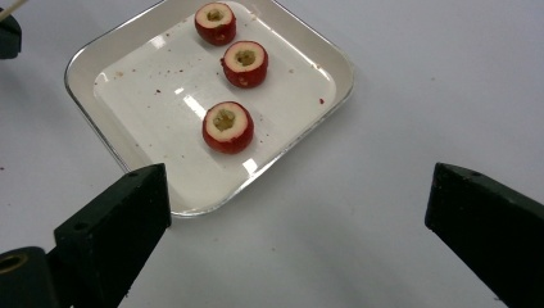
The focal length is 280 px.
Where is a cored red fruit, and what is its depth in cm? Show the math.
Pixel: (214, 16)
Edge pixels: (195, 24), (235, 24)
Size in the image = 235 - 195 = 40 px
Physical size ≈ 2.7 cm
Depth = focal length * physical size / size in the image = 280 * 2.7 / 40 = 18.9 cm
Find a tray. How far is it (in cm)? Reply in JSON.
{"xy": [146, 81], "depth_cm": 19.6}
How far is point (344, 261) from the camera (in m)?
0.151
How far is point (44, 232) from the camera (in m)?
0.158
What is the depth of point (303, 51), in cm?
20.3
